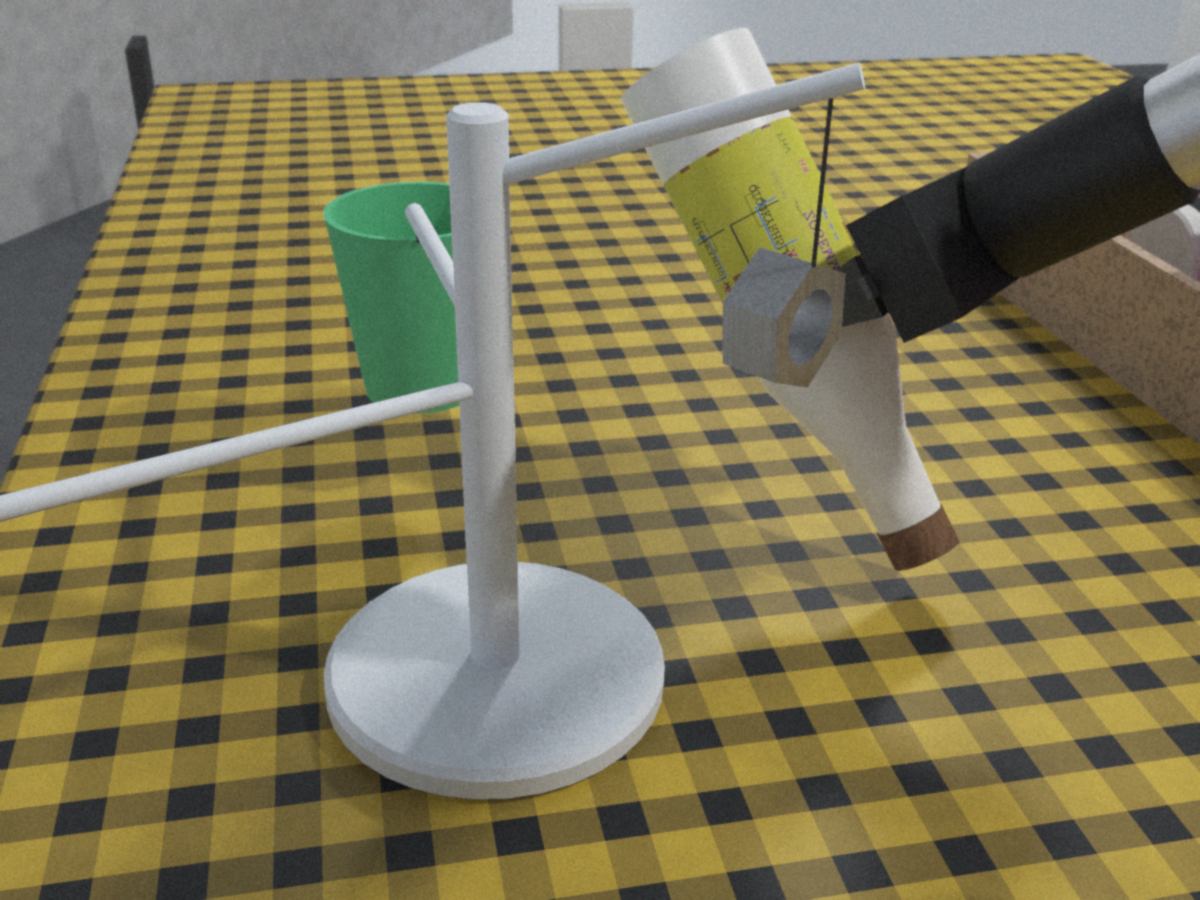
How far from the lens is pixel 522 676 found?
0.483m

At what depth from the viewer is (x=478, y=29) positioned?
5.448 meters

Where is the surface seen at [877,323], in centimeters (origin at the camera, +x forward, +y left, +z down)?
(51.9, -11.3, -5.1)

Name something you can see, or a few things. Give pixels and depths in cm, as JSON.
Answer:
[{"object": "nut", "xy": [772, 314], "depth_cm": 38.6}]

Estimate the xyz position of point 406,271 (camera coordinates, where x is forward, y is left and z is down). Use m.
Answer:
(0.538, 0.082, -0.075)

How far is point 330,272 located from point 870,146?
0.529 m

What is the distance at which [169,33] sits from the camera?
149.47 inches

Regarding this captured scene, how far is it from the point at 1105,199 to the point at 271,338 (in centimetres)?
50.4

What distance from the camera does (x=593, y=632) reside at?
50.7 centimetres

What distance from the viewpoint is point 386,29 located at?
15.818ft

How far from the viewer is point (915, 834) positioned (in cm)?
43.6

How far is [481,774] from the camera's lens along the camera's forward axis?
440 millimetres

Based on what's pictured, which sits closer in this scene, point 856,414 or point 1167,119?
point 1167,119

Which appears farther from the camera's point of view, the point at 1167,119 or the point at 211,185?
the point at 211,185

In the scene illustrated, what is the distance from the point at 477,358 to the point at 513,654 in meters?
0.127

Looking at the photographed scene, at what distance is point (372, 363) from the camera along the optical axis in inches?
22.59

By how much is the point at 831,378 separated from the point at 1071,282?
32.8cm

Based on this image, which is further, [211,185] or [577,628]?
[211,185]
